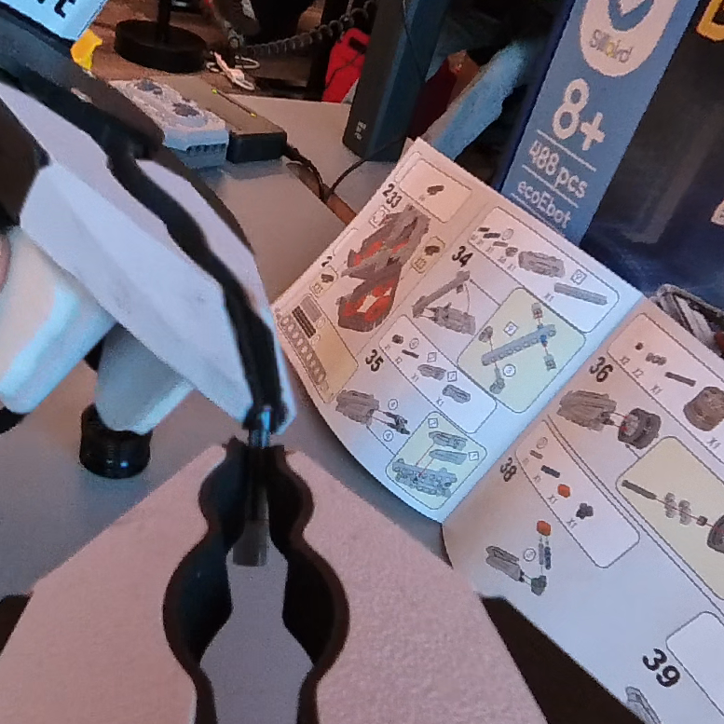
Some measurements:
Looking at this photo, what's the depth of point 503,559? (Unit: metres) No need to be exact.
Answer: 0.30 metres
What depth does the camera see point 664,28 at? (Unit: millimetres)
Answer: 308 millimetres
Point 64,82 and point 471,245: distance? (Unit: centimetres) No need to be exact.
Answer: 19 centimetres
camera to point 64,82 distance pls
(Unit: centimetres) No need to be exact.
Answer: 21 centimetres
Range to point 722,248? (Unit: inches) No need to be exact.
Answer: 11 inches
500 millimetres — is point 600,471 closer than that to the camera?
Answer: yes
